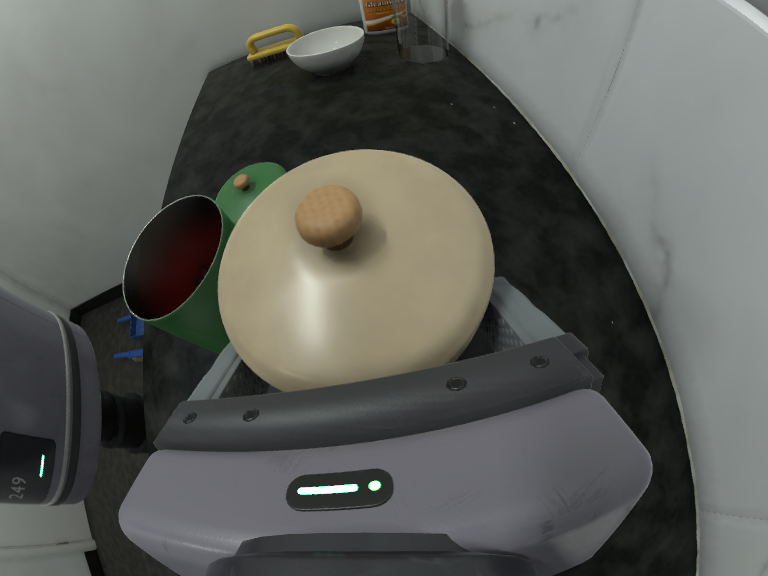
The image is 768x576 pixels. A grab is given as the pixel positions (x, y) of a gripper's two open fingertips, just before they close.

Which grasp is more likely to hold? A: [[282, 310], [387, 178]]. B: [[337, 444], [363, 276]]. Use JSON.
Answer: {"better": "A", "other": "misses"}

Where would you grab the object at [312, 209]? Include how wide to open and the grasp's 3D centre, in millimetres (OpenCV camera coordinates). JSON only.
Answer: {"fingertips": [[280, 264], [394, 211]], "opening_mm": 43, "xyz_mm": [-16, -17, 103]}

